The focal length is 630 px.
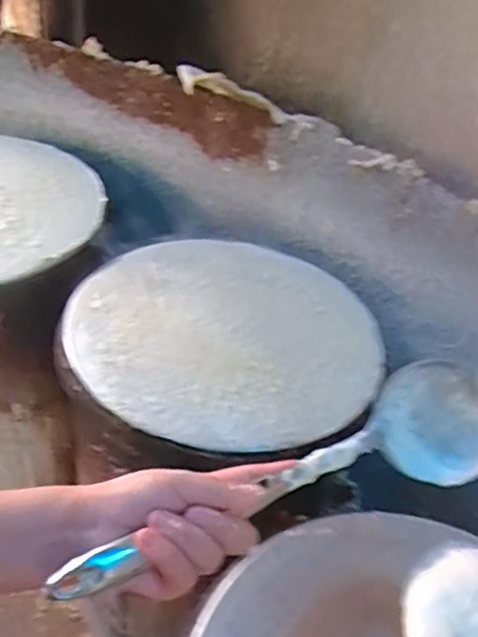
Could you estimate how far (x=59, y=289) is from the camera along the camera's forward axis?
2.650 ft

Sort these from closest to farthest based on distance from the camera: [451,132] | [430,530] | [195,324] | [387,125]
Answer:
[430,530]
[195,324]
[451,132]
[387,125]

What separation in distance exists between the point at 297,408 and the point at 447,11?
0.664 metres

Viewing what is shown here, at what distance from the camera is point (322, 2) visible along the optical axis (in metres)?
1.185

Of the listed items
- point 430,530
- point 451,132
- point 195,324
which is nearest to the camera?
point 430,530

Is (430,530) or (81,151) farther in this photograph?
(81,151)

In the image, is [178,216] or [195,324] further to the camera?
[178,216]

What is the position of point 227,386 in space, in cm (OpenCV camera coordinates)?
(-1.3, 7.3, 67.4)

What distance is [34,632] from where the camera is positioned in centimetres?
128.4

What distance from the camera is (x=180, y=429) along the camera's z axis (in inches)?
24.76

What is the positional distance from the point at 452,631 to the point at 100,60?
907 millimetres

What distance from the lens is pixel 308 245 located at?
98.9 centimetres

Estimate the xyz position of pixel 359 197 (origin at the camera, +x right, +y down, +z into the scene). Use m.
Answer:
(0.168, -0.169, 0.893)

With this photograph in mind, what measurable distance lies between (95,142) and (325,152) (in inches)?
17.71

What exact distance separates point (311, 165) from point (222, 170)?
169mm

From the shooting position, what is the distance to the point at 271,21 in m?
1.375

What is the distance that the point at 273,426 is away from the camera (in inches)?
25.25

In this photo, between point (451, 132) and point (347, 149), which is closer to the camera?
point (347, 149)

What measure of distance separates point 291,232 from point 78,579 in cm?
72.5

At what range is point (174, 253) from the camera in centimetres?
87.0

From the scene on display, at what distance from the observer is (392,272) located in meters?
0.923

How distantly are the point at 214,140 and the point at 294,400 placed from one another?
50.1cm

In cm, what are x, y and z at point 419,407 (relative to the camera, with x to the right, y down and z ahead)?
(14.1, 7.0, 49.5)
